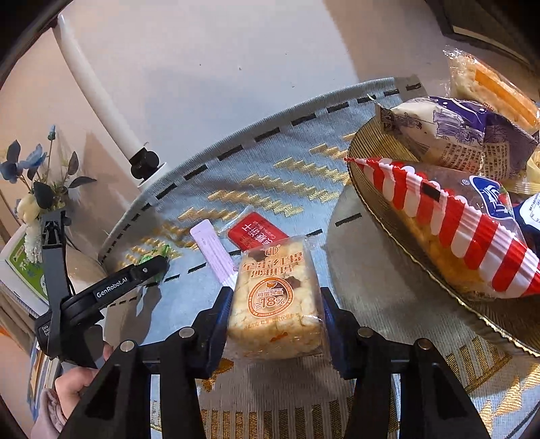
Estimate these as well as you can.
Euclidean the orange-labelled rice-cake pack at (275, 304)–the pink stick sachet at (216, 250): 107 millimeters
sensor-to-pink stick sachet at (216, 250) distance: 191 millimeters
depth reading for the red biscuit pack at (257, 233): 193 millimeters
